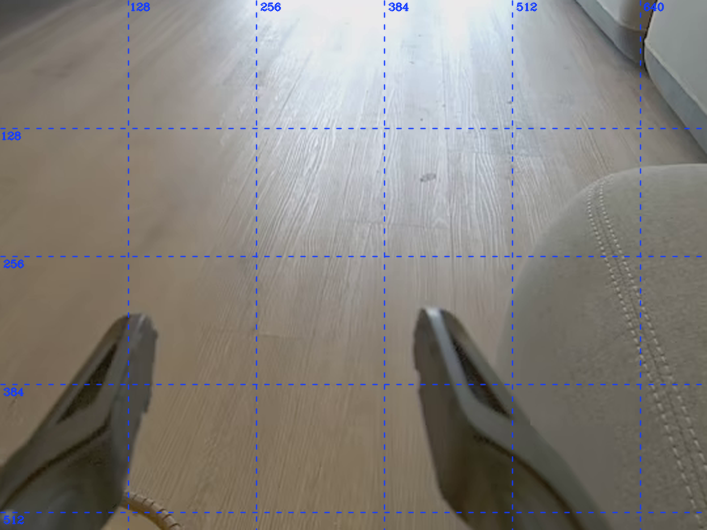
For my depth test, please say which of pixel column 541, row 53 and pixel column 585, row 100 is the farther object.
pixel column 541, row 53
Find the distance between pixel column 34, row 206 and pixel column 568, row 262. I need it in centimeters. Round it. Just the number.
94
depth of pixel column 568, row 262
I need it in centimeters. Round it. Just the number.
46
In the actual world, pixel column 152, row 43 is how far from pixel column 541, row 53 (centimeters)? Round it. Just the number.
109
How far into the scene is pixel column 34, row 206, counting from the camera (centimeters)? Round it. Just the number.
108
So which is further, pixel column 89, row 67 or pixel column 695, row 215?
pixel column 89, row 67
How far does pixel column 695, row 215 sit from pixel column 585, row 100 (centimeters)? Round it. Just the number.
119
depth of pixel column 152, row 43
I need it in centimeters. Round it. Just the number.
181
